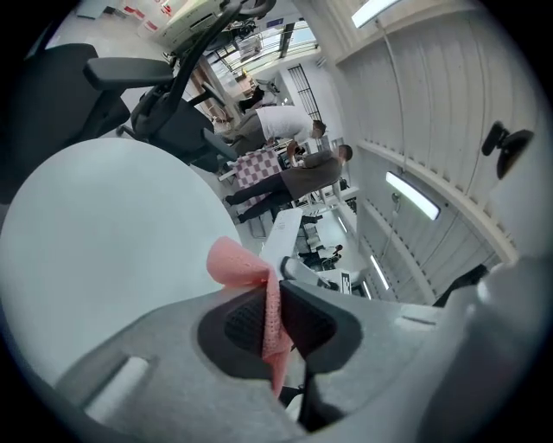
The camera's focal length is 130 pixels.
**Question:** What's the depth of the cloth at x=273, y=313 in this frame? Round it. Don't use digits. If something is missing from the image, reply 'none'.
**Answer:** Nine centimetres

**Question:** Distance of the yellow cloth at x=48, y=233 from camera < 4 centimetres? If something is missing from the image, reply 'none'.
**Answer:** none

